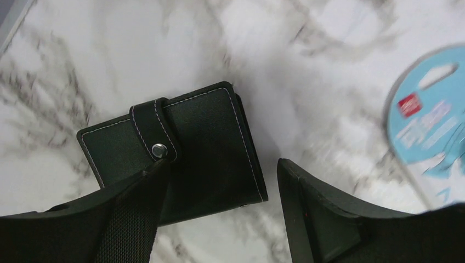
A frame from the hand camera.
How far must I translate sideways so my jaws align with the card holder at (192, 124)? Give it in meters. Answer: left by 0.017m
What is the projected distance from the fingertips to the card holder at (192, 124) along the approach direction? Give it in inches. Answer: 0.5in
